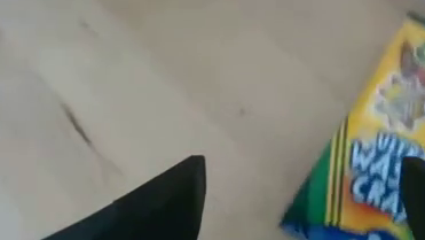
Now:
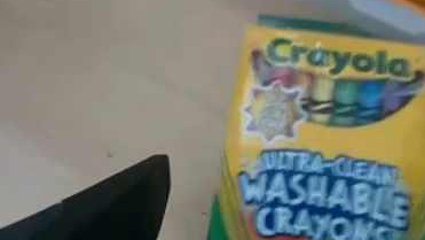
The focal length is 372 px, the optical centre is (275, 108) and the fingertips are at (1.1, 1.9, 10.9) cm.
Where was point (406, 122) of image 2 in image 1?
out of view
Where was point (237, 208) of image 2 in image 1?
[341, 166]
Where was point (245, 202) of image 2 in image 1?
[350, 165]
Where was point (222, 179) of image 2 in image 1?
[338, 138]
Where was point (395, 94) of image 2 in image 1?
out of view
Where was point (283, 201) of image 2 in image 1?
[382, 178]
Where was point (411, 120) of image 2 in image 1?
out of view
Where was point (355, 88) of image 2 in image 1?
out of view
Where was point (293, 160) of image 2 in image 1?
[404, 149]
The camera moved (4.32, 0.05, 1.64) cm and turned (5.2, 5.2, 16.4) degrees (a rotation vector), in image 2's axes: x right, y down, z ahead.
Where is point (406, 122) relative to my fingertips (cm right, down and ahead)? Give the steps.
In image 1: out of view, so can't triangulate
Depth ≈ 13.3 cm
Right of the camera = (x - centre x) · depth / focal length = (406 - 275) · 13.3 / 372 = 4.7 cm
Down from the camera = (y - centre y) · depth / focal length = (122 - 108) · 13.3 / 372 = 0.5 cm
Offset = (right, down, depth) - fingertips = (4.7, 0.5, 13.3) - (1.1, 1.9, 10.9) = (3.6, -1.4, 2.4) cm
Between the fingers? no
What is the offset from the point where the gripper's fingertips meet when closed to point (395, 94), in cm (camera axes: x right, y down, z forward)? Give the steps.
In image 1: out of view, so can't triangulate
Depth ≈ 13.6 cm
Right of the camera = (x - centre x) · depth / focal length = (395 - 275) · 13.6 / 372 = 4.4 cm
Down from the camera = (y - centre y) · depth / focal length = (94 - 108) · 13.6 / 372 = -0.5 cm
Offset = (right, down, depth) - fingertips = (4.4, -0.5, 13.6) - (1.1, 1.9, 10.9) = (3.3, -2.4, 2.7) cm
Between the fingers? no
